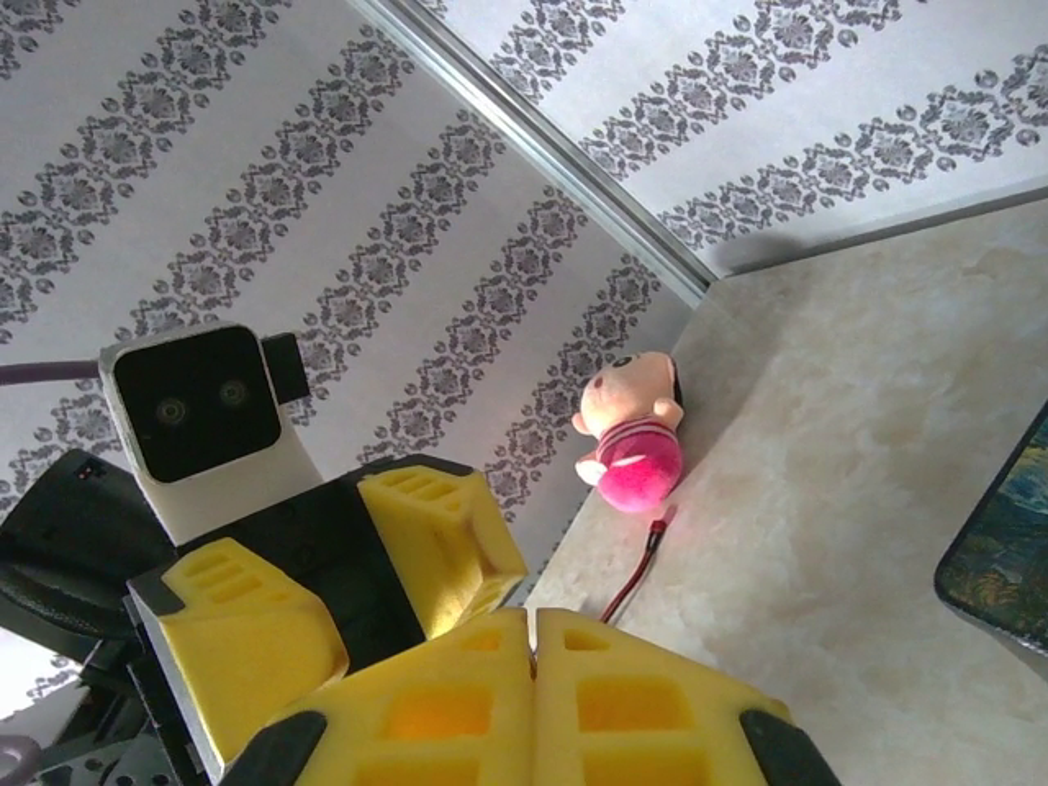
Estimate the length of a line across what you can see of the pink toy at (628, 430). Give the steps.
Actual size ~ 16.0 cm
Endpoints: (628, 357), (628, 511)
Size in pixels = 511 - 357 = 154 px
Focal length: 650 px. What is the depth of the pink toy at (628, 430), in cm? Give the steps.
Depth = focal length * actual size / size in pixels = 650 * 16.0 / 154 = 67.5 cm
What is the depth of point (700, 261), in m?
0.840
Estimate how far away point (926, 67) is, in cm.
45.5
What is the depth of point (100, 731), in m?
0.265
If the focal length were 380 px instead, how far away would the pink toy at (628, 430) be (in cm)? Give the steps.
Depth = focal length * actual size / size in pixels = 380 * 16.0 / 154 = 39.5 cm
